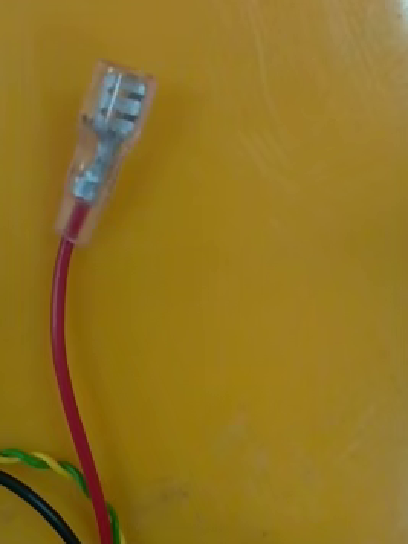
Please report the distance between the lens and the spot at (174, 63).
8.3 centimeters
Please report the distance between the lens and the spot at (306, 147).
8.6 centimeters
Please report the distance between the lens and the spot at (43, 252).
8.5 centimeters
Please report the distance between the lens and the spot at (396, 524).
9.7 centimeters
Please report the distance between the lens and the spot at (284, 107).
8.5 centimeters
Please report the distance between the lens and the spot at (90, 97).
7.9 centimeters
